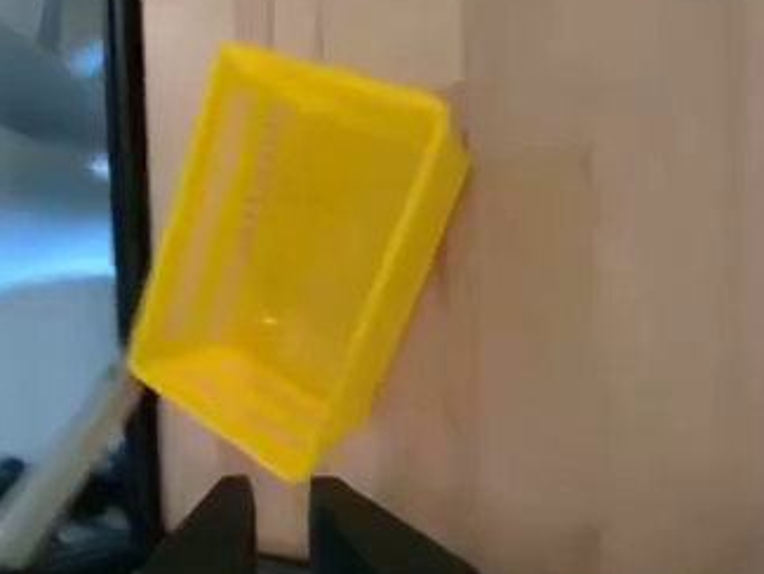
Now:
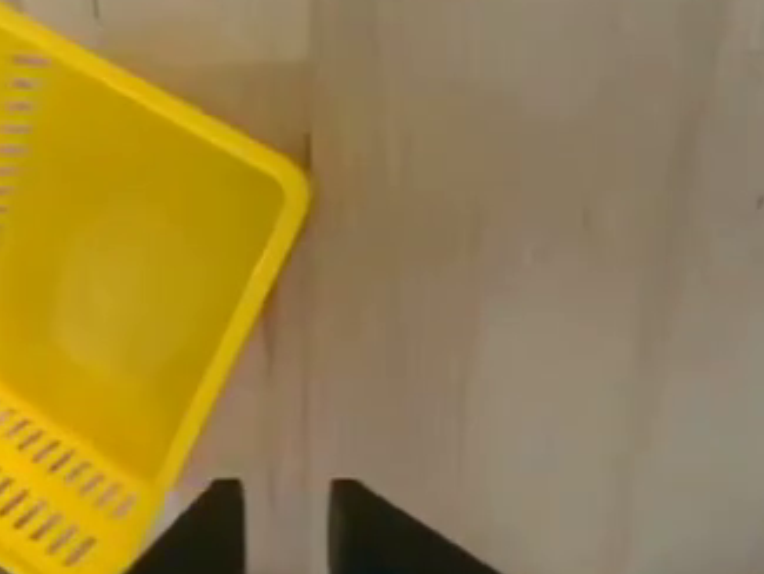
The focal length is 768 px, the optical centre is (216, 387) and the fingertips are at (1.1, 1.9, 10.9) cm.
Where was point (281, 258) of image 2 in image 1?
[438, 206]
